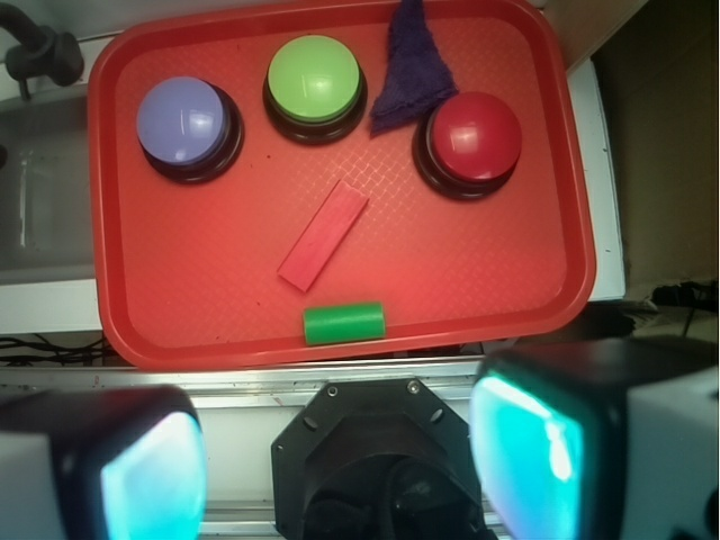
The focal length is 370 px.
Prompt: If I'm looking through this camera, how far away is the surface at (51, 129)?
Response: About 30.3 cm.

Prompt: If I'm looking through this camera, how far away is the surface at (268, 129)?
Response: About 30.5 cm.

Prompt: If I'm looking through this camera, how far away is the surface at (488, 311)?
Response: About 30.2 cm.

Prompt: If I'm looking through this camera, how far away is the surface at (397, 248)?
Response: About 30.2 cm.

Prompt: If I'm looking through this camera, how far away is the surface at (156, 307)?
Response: About 29.2 cm.

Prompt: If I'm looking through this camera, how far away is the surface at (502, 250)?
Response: About 30.5 cm.

